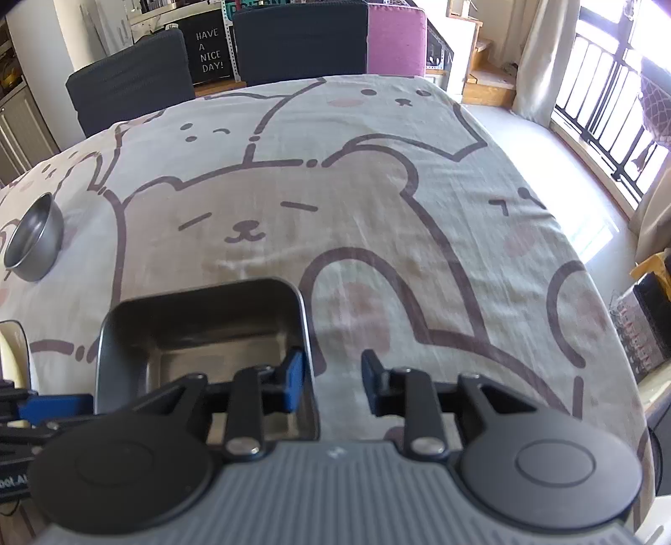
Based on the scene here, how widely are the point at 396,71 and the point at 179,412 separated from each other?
1.929 m

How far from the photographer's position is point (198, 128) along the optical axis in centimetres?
36.7

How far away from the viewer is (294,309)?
0.601 ft

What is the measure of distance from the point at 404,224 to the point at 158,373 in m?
0.227

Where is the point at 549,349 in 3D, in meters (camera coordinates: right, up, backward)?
(0.167, -0.051, -0.198)

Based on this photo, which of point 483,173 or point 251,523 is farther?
point 483,173

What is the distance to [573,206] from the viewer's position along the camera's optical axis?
140.2cm

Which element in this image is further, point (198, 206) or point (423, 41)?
point (423, 41)

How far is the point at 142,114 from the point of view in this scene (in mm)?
697

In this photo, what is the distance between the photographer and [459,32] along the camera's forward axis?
1.436 meters

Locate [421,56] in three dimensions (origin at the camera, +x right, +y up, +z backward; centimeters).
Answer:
(50.2, 132.7, -140.4)

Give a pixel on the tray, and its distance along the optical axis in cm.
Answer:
[201,327], 18.9 cm

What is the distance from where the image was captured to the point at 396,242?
0.253 meters

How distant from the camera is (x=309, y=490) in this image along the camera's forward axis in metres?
0.044

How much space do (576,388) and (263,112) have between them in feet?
1.555

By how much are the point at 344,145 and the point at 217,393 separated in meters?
0.309

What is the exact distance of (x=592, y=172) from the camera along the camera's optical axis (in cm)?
159.8
